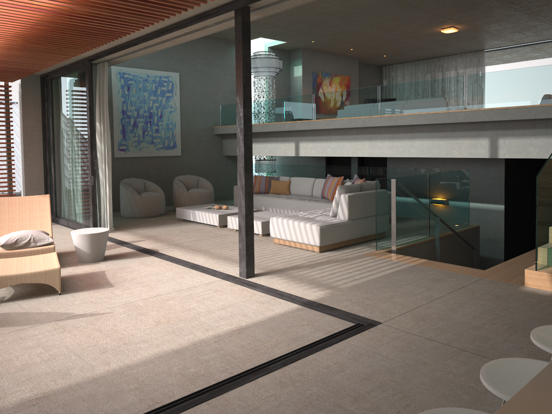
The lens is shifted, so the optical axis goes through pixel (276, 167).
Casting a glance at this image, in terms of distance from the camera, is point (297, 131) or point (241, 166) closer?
point (241, 166)

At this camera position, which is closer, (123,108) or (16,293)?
(16,293)

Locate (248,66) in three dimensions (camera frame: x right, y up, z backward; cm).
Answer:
(-30, 108, -514)

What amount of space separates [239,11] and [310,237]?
3055 mm

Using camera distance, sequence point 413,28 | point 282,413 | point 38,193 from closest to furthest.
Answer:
point 282,413
point 38,193
point 413,28

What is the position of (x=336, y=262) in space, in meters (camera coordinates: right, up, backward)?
(0.74, -1.18, -5.85)

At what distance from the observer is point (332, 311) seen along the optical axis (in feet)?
13.6

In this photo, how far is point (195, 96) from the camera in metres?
12.2

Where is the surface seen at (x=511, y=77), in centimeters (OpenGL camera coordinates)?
(354, 134, -717)

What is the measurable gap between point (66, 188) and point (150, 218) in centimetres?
171

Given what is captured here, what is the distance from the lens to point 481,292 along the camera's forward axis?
15.1ft

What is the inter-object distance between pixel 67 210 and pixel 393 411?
306 inches

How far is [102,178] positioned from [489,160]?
23.8 ft

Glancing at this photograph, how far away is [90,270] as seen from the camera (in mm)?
5738

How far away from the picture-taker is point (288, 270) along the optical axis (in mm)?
5526

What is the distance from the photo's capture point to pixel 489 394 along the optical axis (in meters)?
2.74

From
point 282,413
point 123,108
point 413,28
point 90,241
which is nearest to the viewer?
point 282,413

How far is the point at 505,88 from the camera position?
285 inches

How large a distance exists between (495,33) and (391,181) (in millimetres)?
8258

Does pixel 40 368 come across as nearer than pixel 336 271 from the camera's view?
Yes

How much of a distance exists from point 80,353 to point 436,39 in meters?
12.3

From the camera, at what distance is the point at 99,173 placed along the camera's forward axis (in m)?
8.48

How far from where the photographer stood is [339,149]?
9.81 metres
